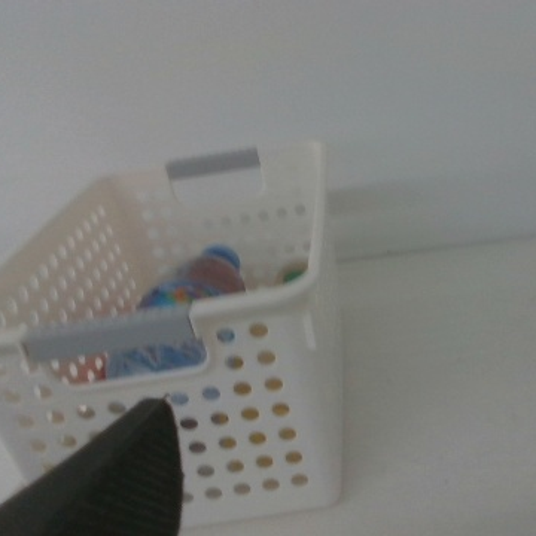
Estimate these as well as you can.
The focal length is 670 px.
In this image, how far are the gripper's fingertips from the bottle at x=209, y=274 in millimetres? Return JSON.
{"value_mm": 351}

